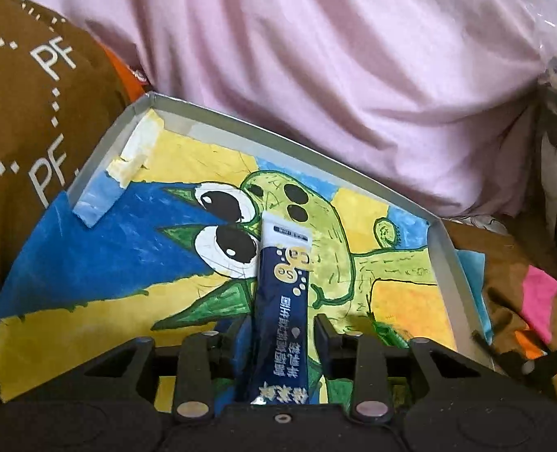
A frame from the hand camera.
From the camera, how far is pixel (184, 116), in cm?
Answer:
About 25.3 cm.
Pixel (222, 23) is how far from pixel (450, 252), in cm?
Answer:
About 34.0 cm.
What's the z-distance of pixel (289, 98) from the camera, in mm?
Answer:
About 286 mm.
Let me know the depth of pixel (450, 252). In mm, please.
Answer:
About 310 mm.
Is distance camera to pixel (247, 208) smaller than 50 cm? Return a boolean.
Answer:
True
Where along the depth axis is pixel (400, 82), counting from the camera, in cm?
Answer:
About 30.7 cm.
